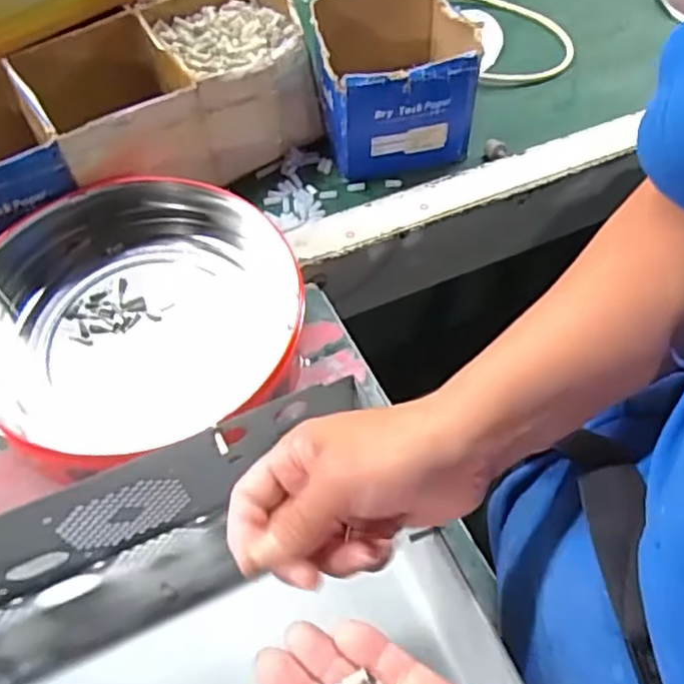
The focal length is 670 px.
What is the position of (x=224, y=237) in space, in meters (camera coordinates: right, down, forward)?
(-0.103, -0.092, 0.590)

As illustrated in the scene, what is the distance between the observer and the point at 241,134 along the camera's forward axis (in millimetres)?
612

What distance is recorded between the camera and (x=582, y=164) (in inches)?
25.21

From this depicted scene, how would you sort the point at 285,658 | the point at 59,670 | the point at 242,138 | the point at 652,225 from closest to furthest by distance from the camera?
the point at 285,658
the point at 652,225
the point at 59,670
the point at 242,138

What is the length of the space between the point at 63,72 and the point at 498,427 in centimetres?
53.0

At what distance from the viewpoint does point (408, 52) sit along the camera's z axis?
2.221ft

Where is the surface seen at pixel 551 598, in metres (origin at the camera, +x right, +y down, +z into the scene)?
(0.100, 0.123, 0.329)

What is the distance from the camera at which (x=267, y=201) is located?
0.637 meters

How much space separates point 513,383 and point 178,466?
20.9 cm

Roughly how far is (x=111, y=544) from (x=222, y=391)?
142 millimetres

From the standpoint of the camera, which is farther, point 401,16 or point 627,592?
point 401,16

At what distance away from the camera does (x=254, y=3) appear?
2.183ft

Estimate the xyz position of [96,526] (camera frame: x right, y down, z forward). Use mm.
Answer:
(-149, 112, 417)

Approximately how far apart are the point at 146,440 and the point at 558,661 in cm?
32.0

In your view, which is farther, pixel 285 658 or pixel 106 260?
pixel 106 260

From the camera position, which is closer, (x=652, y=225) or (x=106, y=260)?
(x=652, y=225)

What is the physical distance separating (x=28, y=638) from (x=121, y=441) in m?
0.138

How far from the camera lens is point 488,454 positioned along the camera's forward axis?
293 millimetres

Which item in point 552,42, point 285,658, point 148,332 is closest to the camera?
point 285,658

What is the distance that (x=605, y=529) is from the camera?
0.310m

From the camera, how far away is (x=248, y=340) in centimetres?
54.7

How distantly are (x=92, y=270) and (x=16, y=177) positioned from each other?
95mm

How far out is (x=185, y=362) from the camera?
0.539 meters
